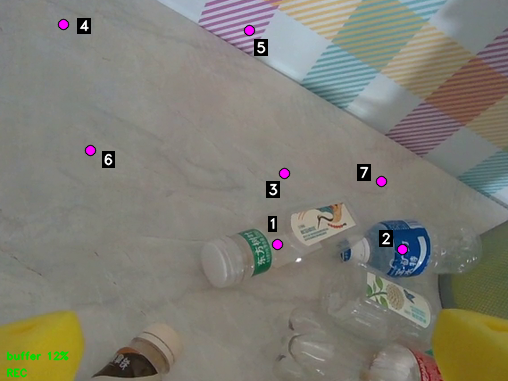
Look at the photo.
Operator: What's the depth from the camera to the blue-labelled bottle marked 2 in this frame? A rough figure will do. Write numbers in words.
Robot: three hundred sixty-nine millimetres
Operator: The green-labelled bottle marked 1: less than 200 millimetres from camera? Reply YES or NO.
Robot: NO
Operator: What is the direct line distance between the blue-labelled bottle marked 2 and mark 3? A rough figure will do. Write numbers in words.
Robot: one hundred fifty-six millimetres
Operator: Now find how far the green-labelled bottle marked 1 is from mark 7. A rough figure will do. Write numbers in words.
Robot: two hundred seventy-five millimetres
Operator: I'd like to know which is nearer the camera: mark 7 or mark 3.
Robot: mark 3
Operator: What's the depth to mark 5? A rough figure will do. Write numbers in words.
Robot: four hundred ninety-eight millimetres
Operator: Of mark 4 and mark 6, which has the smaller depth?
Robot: mark 6
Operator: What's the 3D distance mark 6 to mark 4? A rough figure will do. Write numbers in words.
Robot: one hundred sixty-nine millimetres
